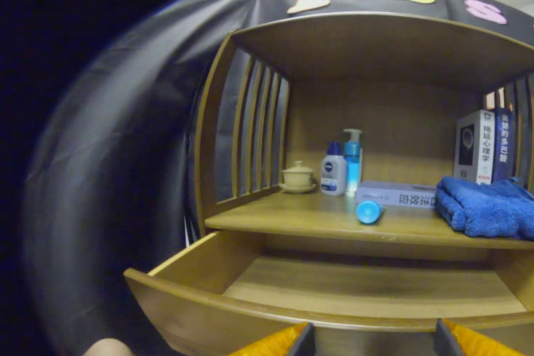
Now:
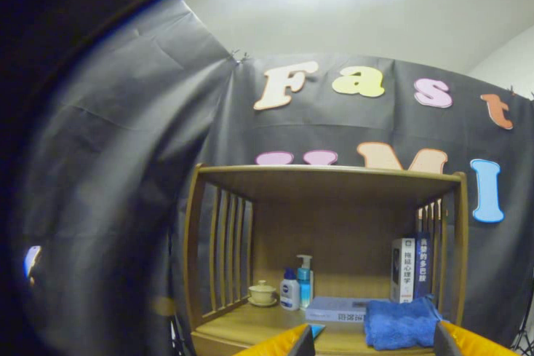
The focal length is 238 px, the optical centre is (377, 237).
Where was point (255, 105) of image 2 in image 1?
[289, 10]
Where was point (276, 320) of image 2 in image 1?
[315, 207]
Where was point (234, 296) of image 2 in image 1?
[262, 182]
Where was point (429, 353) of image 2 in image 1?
[528, 245]
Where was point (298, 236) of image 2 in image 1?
[344, 115]
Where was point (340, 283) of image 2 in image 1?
[393, 169]
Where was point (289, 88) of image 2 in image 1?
out of view
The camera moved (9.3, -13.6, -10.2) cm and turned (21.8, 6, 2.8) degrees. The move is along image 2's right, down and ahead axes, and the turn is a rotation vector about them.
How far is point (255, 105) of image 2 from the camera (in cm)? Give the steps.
Same point in image 1: (289, 10)
Lens distortion: too large to triangulate
Depth by eye ≈ 84.7 cm
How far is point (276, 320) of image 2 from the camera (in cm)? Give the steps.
Same point in image 1: (315, 207)
Lens distortion: too large to triangulate
Depth by eye ≈ 52.6 cm
